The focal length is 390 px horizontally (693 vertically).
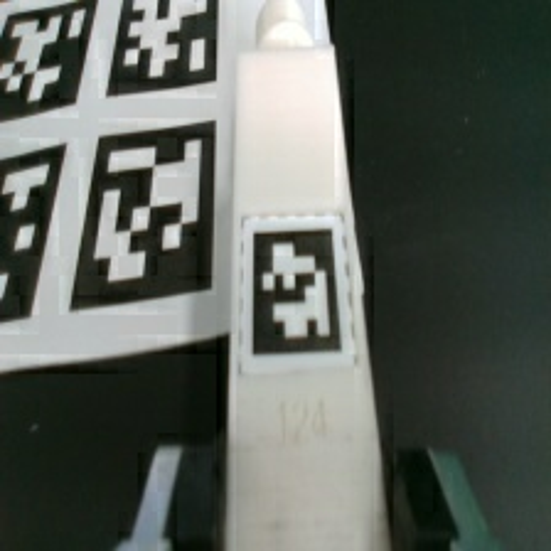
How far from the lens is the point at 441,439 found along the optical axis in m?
0.105

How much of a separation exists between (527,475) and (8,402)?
0.147m

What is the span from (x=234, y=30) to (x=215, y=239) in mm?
70

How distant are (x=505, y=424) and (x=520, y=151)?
0.064 metres

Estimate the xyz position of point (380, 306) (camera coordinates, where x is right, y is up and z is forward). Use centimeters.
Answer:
(3.1, -0.6, 12.1)

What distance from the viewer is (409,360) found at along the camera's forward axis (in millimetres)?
114

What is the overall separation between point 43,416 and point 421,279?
118mm

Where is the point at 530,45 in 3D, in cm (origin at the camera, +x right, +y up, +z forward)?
(10.3, 5.2, 16.0)

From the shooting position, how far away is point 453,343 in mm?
115

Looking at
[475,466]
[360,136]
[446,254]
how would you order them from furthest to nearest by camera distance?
1. [360,136]
2. [446,254]
3. [475,466]

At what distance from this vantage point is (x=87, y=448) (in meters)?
0.111

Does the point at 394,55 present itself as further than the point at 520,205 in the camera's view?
Yes

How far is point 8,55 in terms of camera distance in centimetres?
18.3

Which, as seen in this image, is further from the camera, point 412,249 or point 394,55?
point 394,55

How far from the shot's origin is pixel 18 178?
0.499 ft

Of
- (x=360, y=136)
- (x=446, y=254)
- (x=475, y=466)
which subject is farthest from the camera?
(x=360, y=136)

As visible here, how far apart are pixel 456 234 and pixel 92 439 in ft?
0.388

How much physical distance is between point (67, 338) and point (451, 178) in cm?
13.2

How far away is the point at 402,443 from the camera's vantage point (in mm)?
105

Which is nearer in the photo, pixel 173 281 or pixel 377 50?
pixel 173 281

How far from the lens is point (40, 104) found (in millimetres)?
168

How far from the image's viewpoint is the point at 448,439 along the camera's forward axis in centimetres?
10.5

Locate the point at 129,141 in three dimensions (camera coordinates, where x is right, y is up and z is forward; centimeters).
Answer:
(-6.0, 2.9, 15.5)
